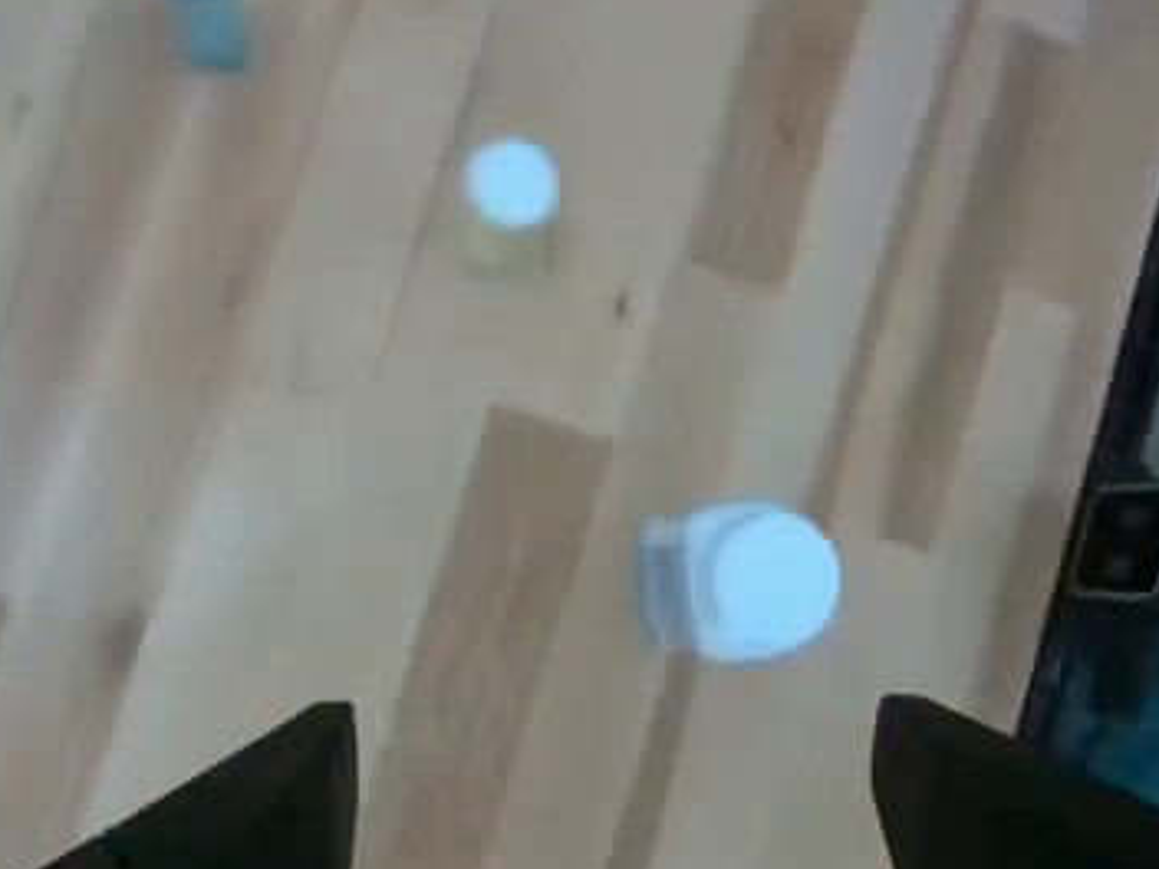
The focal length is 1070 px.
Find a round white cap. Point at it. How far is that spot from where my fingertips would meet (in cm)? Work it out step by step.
Where the fingertips would meet: at (616, 750), depth: about 11.0 cm
Round white cap: at (512, 172), depth: about 32.2 cm
Forward = object depth - fingertip depth = 32.2 - 11.0 = 21.2 cm
Right of the fingertips: about -1.2 cm
Down from the fingertips: about -13.7 cm
Straight-line distance = sqrt(forward^2 + right^2 + down^2) = sqrt(21.2^2 + (-1.2)^2 + (-13.7)^2) = 25.3 cm
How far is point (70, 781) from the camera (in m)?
0.357
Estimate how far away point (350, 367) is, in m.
0.375
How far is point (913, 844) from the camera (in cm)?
9.7
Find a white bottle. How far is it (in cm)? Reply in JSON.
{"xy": [739, 557], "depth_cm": 30.8}
